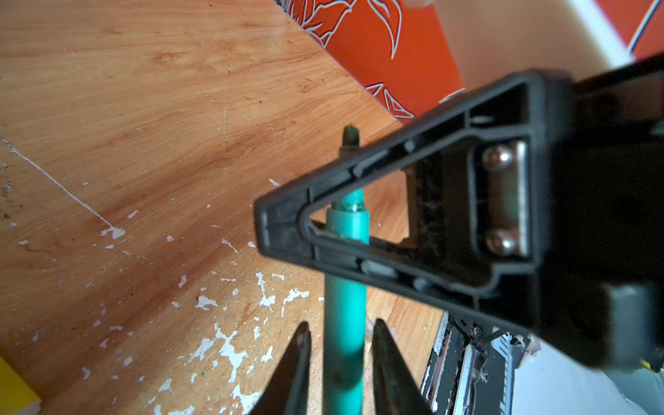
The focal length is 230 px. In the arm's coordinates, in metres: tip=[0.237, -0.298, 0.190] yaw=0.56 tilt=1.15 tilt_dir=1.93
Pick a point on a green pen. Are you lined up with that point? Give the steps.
Green pen: at (346, 302)
Spot straight below the gripper: (335, 334)
Offset right in the picture ≈ -0.006 m, after correcting for the viewing angle (in raw pixels, the point is right of the landing spot)
Offset up in the picture ≈ 0.006 m
Picture right, in the arm's axes = (cos(yaw), sin(yaw)) = (cos(0.56), sin(0.56)) = (0.847, 0.531)
Picture up, in the arm's axes = (-sin(yaw), cos(yaw)) = (-0.531, 0.847)
Move = offset right * picture right + offset up * picture up = -0.006 * (0.847, 0.531) + 0.006 * (-0.531, 0.847) = (-0.008, 0.002) m
Target = tip + move = (0.237, -0.298) + (-0.008, 0.002) = (0.229, -0.296) m
Distance to move = sqrt((-0.008)^2 + 0.002^2) = 0.008 m
Lined up (within 0.02 m)? 0.008 < 0.02, so yes
